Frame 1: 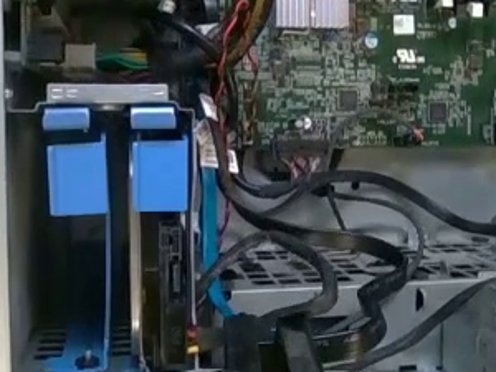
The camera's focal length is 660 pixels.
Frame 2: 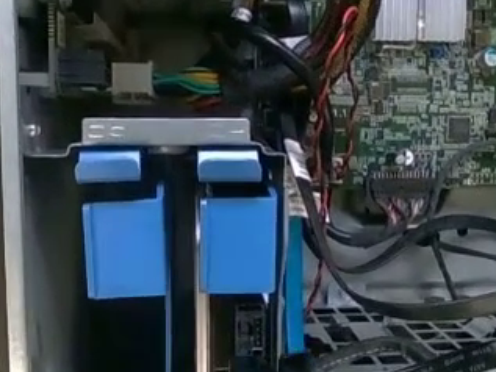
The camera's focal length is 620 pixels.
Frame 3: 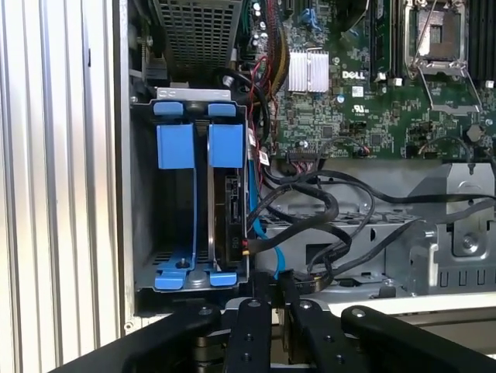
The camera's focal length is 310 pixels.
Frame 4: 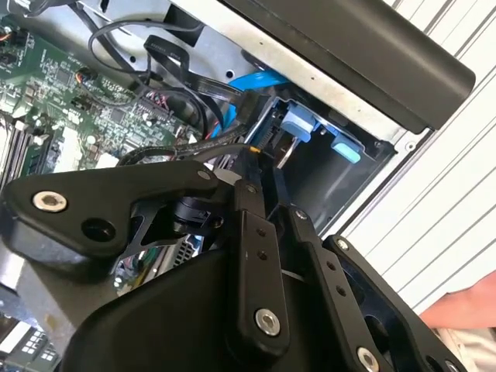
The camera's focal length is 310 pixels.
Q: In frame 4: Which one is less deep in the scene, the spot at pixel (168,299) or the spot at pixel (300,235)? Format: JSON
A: {"estimate": "spot at pixel (168,299)"}
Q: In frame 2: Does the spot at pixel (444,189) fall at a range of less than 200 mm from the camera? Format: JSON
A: {"estimate": false}
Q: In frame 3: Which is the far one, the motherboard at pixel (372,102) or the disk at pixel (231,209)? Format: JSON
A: {"estimate": "motherboard"}
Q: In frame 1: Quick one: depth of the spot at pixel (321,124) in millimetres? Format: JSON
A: {"estimate_mm": 398}
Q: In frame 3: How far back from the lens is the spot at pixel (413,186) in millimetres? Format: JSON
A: {"estimate_mm": 374}
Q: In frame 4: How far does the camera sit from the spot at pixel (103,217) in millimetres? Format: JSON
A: {"estimate_mm": 74}
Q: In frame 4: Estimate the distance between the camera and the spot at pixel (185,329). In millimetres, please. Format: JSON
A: {"estimate_mm": 65}
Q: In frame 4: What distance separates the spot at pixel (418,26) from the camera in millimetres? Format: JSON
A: {"estimate_mm": 271}
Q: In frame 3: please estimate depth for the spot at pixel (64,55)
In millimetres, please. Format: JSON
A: {"estimate_mm": 314}
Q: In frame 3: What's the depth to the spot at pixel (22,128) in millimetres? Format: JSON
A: {"estimate_mm": 308}
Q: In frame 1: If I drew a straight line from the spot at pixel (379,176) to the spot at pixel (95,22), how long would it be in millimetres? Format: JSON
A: {"estimate_mm": 197}
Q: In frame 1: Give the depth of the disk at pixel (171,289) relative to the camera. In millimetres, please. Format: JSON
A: {"estimate_mm": 251}
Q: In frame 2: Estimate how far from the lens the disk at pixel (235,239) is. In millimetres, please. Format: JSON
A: {"estimate_mm": 163}
